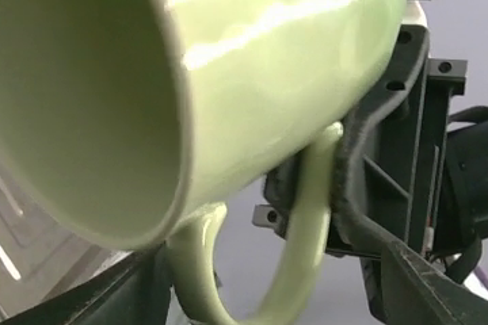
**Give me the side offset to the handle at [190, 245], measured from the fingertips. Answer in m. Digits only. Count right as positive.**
-0.02

